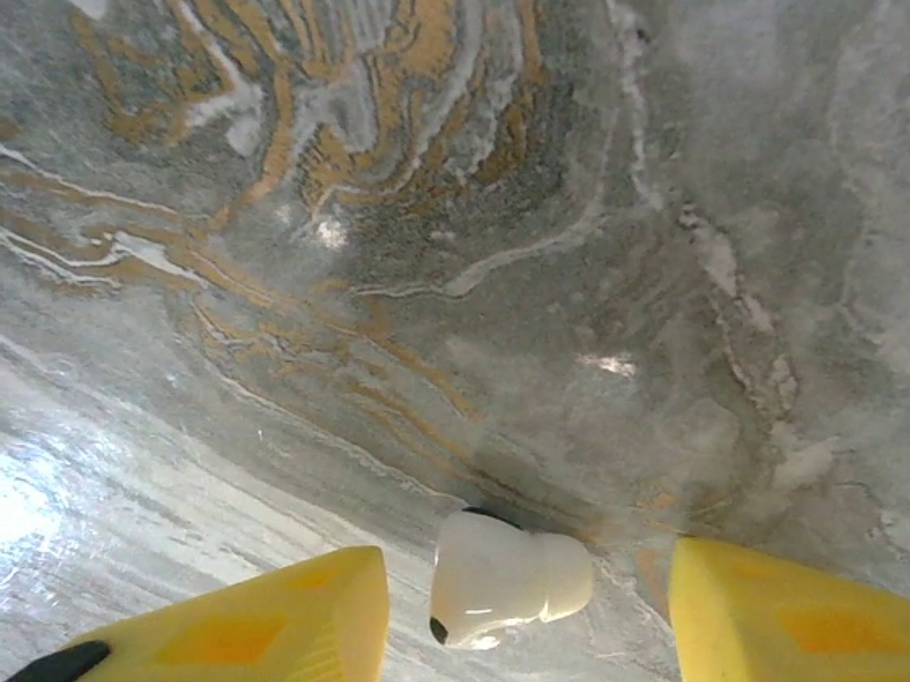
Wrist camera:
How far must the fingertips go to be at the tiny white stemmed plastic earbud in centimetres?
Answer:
1.1 cm
